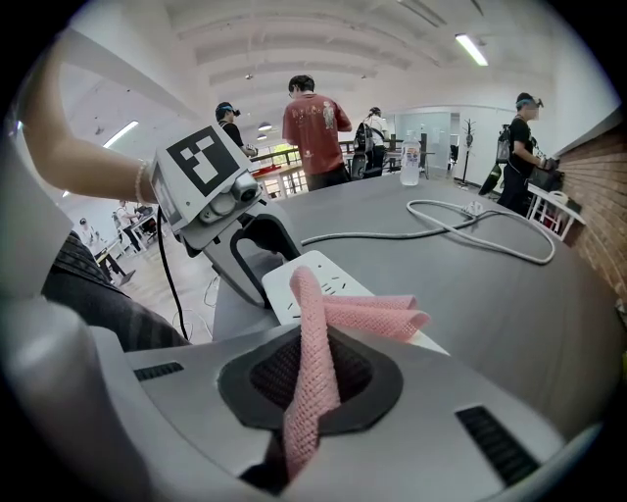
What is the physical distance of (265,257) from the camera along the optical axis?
255 mm

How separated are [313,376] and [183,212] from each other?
142 millimetres

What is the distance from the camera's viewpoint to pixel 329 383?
62 mm

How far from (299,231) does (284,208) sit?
19.0cm

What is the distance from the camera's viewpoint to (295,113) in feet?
2.842

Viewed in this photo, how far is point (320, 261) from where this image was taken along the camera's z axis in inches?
7.07

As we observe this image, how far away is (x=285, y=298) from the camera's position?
143 mm

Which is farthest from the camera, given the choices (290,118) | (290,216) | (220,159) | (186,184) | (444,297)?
(290,118)

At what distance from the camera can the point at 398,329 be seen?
10.4cm

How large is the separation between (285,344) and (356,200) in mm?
422

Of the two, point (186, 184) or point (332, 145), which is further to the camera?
point (332, 145)

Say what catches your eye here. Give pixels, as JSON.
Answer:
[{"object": "pink mesh cloth", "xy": [372, 316]}]

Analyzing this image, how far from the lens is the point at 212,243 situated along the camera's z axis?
13.0 cm

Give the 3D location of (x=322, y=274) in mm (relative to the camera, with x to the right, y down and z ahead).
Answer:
(8, 27, 162)

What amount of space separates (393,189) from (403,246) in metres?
0.342

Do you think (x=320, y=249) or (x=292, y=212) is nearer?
(x=320, y=249)

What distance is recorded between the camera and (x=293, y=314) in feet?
0.417

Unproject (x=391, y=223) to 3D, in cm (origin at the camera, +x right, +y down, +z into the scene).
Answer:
(15.6, -5.5, 28.3)
